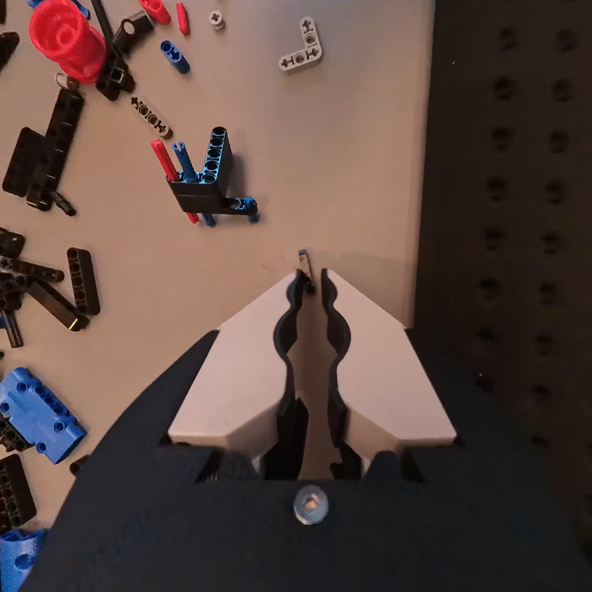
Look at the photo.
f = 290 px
The distance from the camera to the point at (22,530) is 17.8 centimeters.
The point at (408,232) sits 14.6 centimeters from the camera.
The estimated depth of the point at (109,3) from the camera is 18.2 centimeters.
The camera sees the point at (399,289) at a depth of 14.5 centimeters.
The depth of the point at (120,381) minus the depth of the point at (487,131) comes out to 5.0 centimeters.
Looking through the camera, the point at (123,9) is about 18.0 centimeters away.
The point at (408,232) and the point at (399,289) are 3.0 centimeters apart.
